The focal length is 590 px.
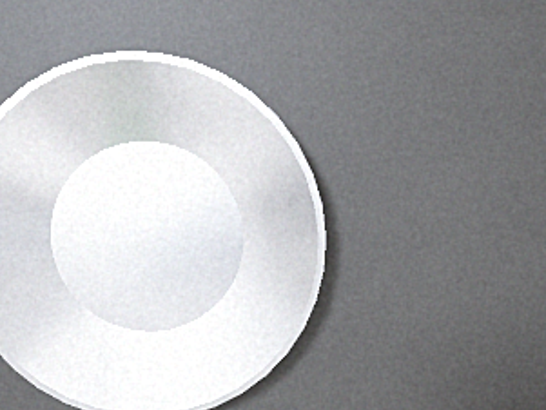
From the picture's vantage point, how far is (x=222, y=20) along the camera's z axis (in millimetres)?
253

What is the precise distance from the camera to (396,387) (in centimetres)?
27.3

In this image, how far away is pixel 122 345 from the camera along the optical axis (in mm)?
255

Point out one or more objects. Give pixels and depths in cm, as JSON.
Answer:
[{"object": "plate", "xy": [138, 234], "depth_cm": 25.5}]

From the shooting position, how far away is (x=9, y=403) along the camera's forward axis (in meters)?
0.262

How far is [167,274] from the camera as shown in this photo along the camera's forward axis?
0.257 meters

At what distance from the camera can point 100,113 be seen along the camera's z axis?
242 mm

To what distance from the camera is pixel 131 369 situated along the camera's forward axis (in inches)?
9.89

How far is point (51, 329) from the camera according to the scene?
0.248 metres
